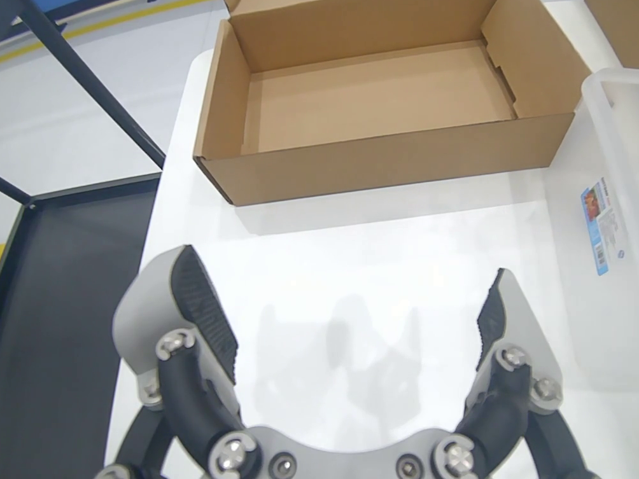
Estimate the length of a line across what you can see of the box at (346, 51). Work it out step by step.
Real size ≈ 31.1 cm
Endpoints: (211, 69), (556, 24)
Size in the image = sqrt((556 - 211)^2 + (69 - 24)^2) = 348 px
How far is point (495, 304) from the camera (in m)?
0.11
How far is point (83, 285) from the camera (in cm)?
47.7
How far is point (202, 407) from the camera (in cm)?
7.2
